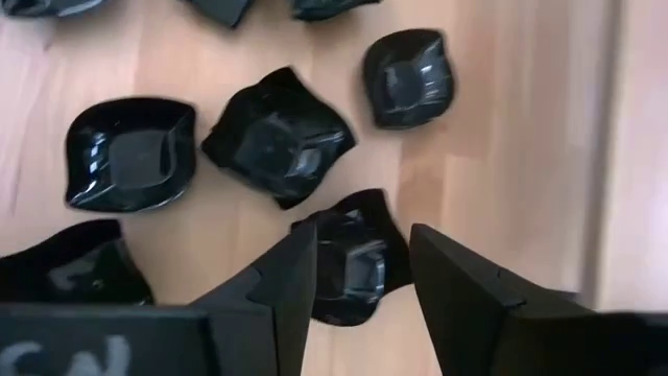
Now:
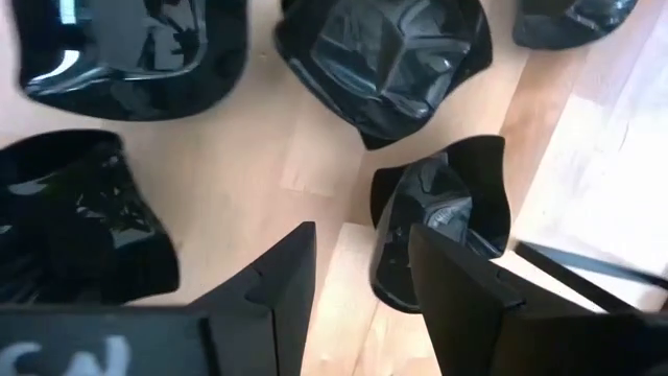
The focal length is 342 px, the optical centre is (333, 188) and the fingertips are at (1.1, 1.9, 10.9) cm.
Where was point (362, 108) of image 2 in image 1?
[271, 184]
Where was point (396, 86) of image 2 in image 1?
[291, 168]
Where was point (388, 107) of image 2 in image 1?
[292, 181]
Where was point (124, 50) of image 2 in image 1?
[127, 174]
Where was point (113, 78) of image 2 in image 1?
[121, 189]
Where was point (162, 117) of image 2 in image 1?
[151, 208]
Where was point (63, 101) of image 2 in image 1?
[92, 205]
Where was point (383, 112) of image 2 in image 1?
[288, 184]
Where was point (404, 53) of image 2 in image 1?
[300, 149]
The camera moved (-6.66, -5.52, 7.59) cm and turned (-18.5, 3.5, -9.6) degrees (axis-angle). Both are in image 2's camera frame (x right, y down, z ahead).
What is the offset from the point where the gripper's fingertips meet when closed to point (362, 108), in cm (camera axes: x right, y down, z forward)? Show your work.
Same point in image 1: (271, 184)
Lens distortion: small
With the camera's turn undone = (271, 184) rotated by (18.5, -3.5, 9.6) degrees = (256, 55)
Disparity in x = 256 − 362 = -106 px
Pixels from centre = 256 − 333 = -77 px
Depth = (focal length × move right − pixels from centre × move ahead) ÷ disparity = (342 × (-6.66) − (-77) × 7.59) ÷ (-106) = (-2277.72 − (-584.43)) ÷ (-106) = -1693.29 ÷ (-106) = 16.0 cm
Right of the camera = (x − centre x) × depth ÷ focal length = (362 − 333) × 16.0 ÷ 342 = 1.4 cm
Down from the camera = (y − centre y) × depth ÷ focal length = (108 − 188) × 16.0 ÷ 342 = -3.7 cm
From the fingertips = (right, down, depth) − fingertips = (1.4, -3.7, 16.0) − (1.1, 1.9, 10.9) = (0.3, -5.6, 5.1) cm
If I closed now, would that point be between the fingertips? no
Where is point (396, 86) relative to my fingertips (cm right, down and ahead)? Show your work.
Same point in image 1: (291, 168)
Lens distortion: small
With the camera's turn undone = (291, 168) rotated by (18.5, -3.5, 9.6) degrees = (279, 41)
Disparity in x = 279 − 396 = -117 px
Pixels from centre = 279 − 333 = -54 px
Depth = (focal length × move right − pixels from centre × move ahead) ÷ disparity = (342 × (-6.66) − (-54) × 7.59) ÷ (-117) = (-2277.72 − (-409.86)) ÷ (-117) = -1867.86 ÷ (-117) = 16.0 cm
Right of the camera = (x − centre x) × depth ÷ focal length = (396 − 333) × 16.0 ÷ 342 = 2.9 cm
Down from the camera = (y − centre y) × depth ÷ focal length = (86 − 188) × 16.0 ÷ 342 = -4.8 cm
From the fingertips = (right, down, depth) − fingertips = (2.9, -4.8, 16.0) − (1.1, 1.9, 10.9) = (1.8, -6.7, 5.1) cm
If I closed now, would that point be between the fingertips? no
